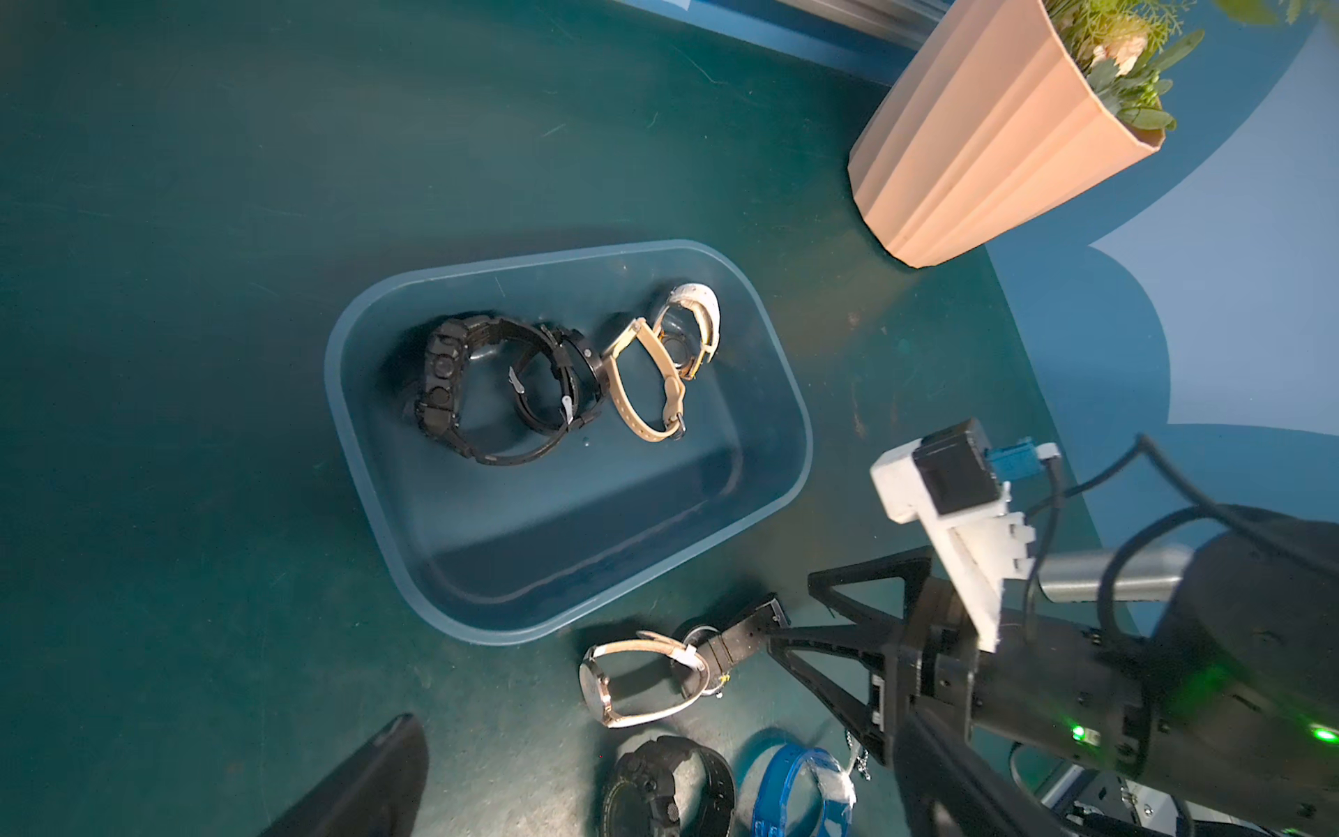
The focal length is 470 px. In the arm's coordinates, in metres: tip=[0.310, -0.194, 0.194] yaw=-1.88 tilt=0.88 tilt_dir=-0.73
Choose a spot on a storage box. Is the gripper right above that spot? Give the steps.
Storage box: at (333, 385)
Where the gripper would land: (512, 643)
Offset right in the picture ≈ -0.088 m
Offset up in the picture ≈ 0.094 m
Picture right, in the arm's axes = (cos(yaw), sin(yaw)) = (cos(-1.88), sin(-1.88)) = (-0.304, -0.953)
Picture up, in the arm's axes = (-sin(yaw), cos(yaw)) = (0.953, -0.304)
Move = offset right · picture right + offset up · picture up = -0.088 · (-0.304, -0.953) + 0.094 · (0.953, -0.304) = (0.116, 0.055) m
New position = tip + move = (0.310, -0.194) + (0.116, 0.055) = (0.426, -0.139) m
Distance to move = √(0.116² + 0.055²) = 0.128 m
Lined up (within 0.02 m)? 0.128 ≥ 0.02, so no
